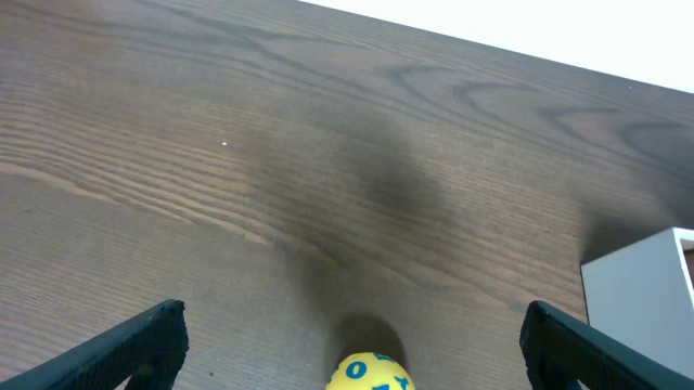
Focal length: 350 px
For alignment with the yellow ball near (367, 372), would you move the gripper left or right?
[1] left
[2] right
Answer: [2]
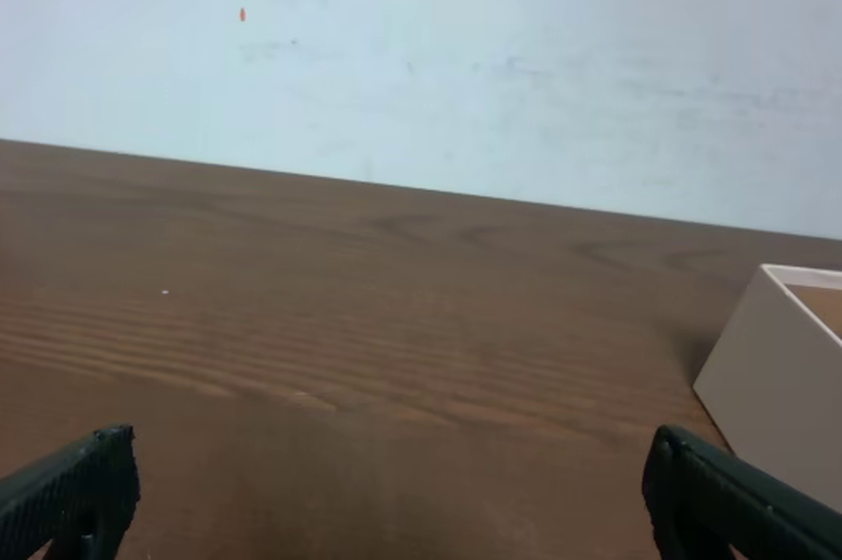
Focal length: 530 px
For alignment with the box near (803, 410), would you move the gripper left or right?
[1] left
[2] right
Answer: [2]
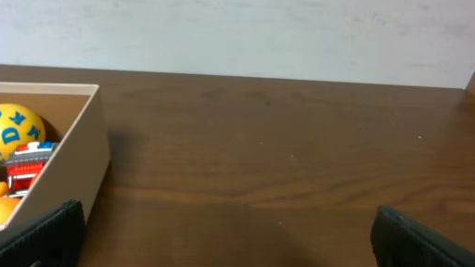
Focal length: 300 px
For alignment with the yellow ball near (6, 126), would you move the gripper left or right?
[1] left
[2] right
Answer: [1]
